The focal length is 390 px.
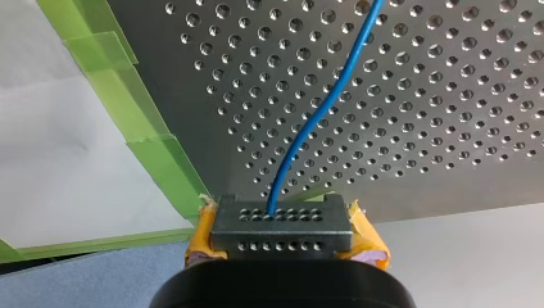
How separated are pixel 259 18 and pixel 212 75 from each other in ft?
0.177

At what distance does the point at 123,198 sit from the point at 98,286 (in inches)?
6.65

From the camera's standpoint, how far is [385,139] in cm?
30.3

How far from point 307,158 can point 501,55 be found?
0.505ft

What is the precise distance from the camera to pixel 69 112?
306 millimetres

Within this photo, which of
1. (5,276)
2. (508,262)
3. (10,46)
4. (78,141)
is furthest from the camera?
(508,262)

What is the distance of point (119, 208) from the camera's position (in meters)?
0.397

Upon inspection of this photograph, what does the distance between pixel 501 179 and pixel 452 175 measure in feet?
0.135

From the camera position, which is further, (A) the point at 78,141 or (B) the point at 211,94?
(A) the point at 78,141

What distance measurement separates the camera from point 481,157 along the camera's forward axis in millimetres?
312

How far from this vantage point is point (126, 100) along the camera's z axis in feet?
0.958

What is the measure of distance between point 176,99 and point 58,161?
0.475ft

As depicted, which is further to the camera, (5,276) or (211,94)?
(5,276)

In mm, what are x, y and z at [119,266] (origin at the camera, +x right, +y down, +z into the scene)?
(-187, 123, 472)

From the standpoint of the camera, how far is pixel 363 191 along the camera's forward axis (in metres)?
0.350

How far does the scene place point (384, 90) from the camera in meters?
0.271

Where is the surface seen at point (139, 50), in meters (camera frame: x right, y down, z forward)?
(-0.090, -0.077, 0.260)

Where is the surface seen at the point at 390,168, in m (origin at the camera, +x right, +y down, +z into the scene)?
(0.099, 0.003, 0.327)

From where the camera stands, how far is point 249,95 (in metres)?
0.281

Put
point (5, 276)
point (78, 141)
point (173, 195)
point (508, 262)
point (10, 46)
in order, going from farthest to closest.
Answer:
point (508, 262) → point (5, 276) → point (173, 195) → point (78, 141) → point (10, 46)

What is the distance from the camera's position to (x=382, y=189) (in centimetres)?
34.7

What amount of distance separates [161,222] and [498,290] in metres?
0.550

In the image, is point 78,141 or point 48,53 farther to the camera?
point 78,141
